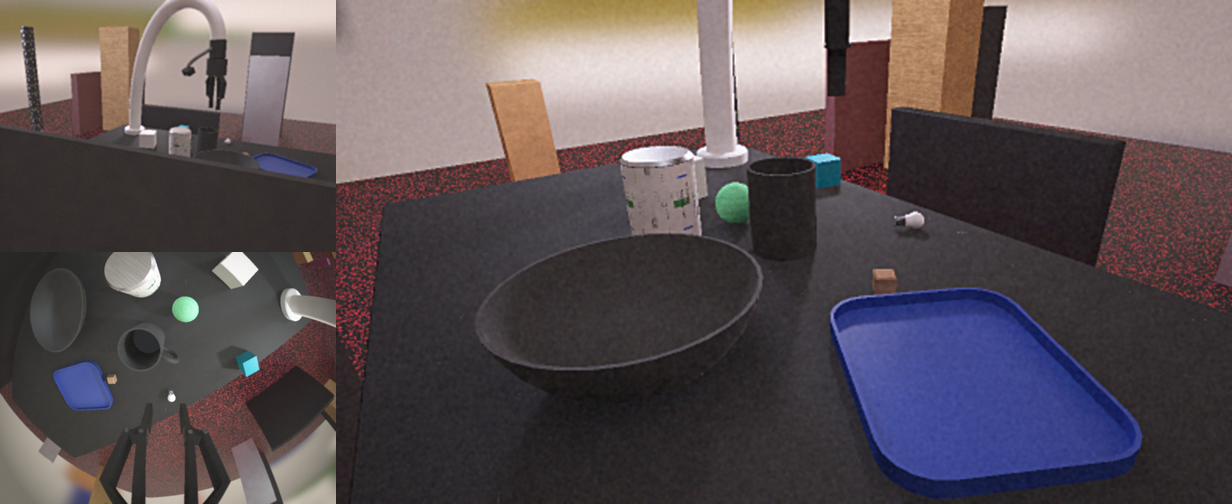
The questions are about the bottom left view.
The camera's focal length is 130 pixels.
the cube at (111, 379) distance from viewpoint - 12.3 in
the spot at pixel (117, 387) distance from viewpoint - 13.6 in
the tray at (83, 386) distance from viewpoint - 13.6 in
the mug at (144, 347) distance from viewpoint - 11.4 in
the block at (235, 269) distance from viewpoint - 6.3 in
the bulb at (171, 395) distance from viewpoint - 13.2 in
